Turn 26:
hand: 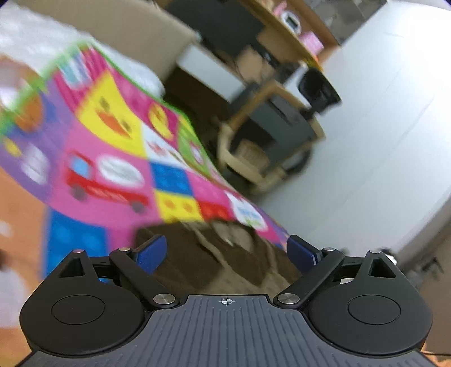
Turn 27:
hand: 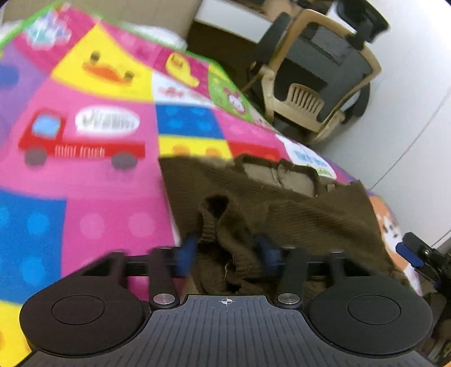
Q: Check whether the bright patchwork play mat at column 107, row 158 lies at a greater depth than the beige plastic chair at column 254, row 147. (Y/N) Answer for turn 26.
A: N
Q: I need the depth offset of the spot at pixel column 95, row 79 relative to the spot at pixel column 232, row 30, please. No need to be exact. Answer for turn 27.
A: -26 inches
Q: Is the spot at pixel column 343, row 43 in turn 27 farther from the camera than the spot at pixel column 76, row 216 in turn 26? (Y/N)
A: Y
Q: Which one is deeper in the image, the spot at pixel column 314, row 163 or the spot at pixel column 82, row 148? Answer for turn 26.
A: The spot at pixel column 314, row 163
